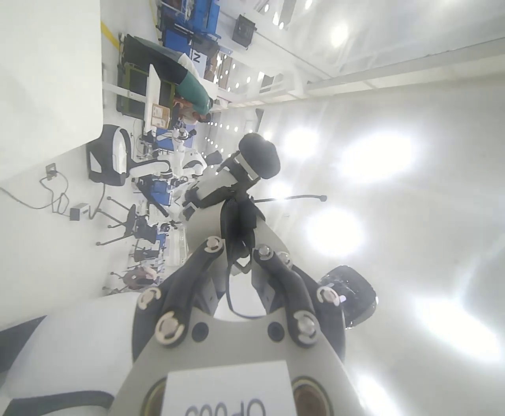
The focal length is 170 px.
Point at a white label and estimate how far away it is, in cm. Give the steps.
Pixel: (258, 389)
Opposite edges: (165, 388), (291, 388)
Size in the image = 291 − 165 = 126 px
Physical size ≈ 3.6 cm
Distance = focal length × physical size ÷ size in the image = 170 × 3.6 ÷ 126 = 4.9 cm
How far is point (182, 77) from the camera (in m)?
2.305
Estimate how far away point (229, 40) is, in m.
3.064
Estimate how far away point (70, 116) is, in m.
0.368
